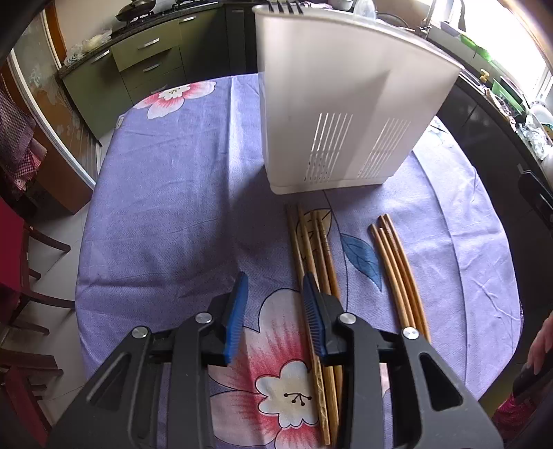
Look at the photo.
the depth at pixel (208, 354)? Measure in mm. No need to be exact.
=> 65 millimetres.
Please compute the straight-line distance between pixel (369, 308) and pixel (114, 172). Measure in mm. No need to be exact.
=> 329 millimetres.
how far pixel (112, 198) from pixel (211, 334)
Measure in mm. No need to be exact.
=> 222 millimetres.
Tell me the distance between the camera and pixel (211, 334). Measure in mm. No need to be exact.
=> 74 millimetres.
Guess how far pixel (426, 205) is from the lens. Measure in mm. No need to be exact.
=> 204 millimetres.
